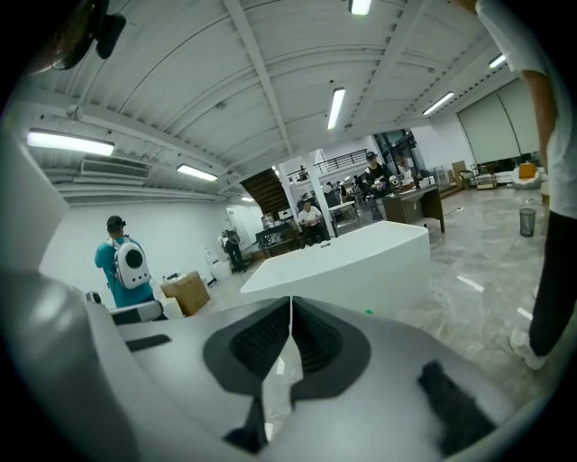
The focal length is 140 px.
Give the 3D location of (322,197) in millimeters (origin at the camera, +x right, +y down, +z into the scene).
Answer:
(933, -1015, 3911)

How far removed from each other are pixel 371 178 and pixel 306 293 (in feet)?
7.65

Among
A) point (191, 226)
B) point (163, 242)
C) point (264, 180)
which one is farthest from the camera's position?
point (264, 180)

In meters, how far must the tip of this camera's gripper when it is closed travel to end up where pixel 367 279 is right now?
0.92

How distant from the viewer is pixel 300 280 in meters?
0.87

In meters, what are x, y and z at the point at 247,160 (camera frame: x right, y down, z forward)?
(-1.255, -2.068, 3.595)

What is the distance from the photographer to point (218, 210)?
16.164ft

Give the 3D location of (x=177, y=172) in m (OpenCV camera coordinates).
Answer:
(-2.746, -1.419, 2.582)

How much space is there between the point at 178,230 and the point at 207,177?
1.67 meters

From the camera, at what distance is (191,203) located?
3745mm

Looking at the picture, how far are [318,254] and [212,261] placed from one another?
3.56m

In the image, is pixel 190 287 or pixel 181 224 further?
pixel 181 224

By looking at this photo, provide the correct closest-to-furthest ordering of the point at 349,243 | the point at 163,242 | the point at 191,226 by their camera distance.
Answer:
the point at 349,243 → the point at 163,242 → the point at 191,226

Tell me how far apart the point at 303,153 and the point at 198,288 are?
4.48 m

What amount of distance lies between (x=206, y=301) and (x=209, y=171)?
3.18 m

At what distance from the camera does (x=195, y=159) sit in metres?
2.50

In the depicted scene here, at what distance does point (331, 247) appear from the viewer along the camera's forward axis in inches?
54.76

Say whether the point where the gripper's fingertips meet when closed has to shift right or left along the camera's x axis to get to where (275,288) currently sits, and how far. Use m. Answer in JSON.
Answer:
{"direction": "left", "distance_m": 0.100}

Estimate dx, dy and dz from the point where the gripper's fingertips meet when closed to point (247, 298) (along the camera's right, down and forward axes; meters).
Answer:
(-0.326, 0.460, 0.855)

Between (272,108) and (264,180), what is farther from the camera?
(264,180)

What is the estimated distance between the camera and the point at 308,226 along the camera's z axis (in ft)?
11.27

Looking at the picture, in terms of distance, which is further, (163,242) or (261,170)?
(261,170)

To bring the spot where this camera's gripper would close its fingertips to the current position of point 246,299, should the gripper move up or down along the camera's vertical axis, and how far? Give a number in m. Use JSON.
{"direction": "down", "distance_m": 0.472}

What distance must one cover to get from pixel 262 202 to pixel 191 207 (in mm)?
2726

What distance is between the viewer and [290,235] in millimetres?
4274

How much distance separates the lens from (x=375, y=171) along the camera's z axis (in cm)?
207.1

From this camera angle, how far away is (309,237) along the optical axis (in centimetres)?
350.1
